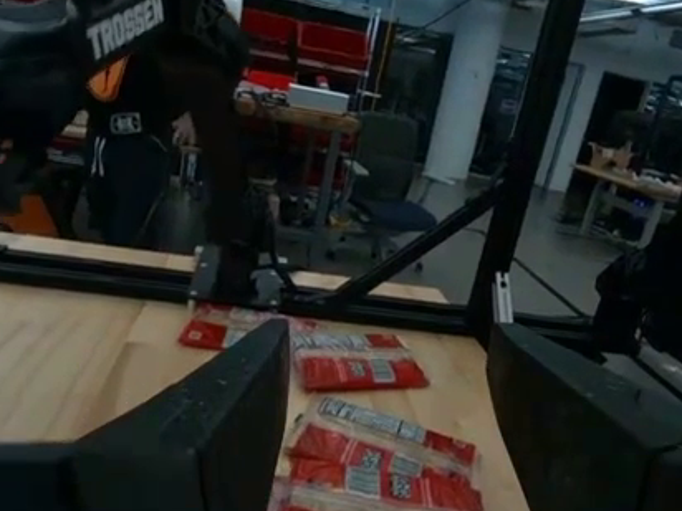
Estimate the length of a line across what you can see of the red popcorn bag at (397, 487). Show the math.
True size ≈ 15.8 cm
Edge pixels: (290, 477), (481, 495)
Apparent size = √((481 − 290)² + (495 − 477)²) = 192 px
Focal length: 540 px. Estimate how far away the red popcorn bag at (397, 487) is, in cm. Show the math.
Depth = focal length × true size ÷ apparent size = 540 × 15.8 ÷ 192 = 44.4 cm
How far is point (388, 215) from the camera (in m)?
3.364
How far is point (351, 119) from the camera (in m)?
2.430
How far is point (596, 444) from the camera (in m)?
0.069
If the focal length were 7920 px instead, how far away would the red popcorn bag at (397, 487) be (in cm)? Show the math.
Depth = focal length × true size ÷ apparent size = 7920 × 15.8 ÷ 192 = 651.8 cm
